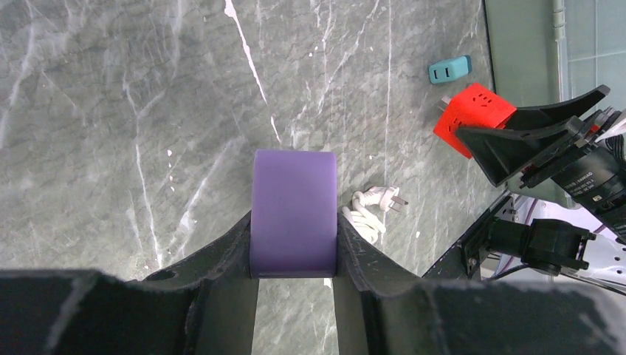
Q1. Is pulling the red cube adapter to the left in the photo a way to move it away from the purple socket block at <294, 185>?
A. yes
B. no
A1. B

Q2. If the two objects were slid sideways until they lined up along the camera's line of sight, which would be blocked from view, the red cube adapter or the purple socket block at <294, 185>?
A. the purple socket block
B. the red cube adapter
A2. B

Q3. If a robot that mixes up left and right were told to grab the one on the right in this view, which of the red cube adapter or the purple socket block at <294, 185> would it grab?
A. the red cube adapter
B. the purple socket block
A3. B

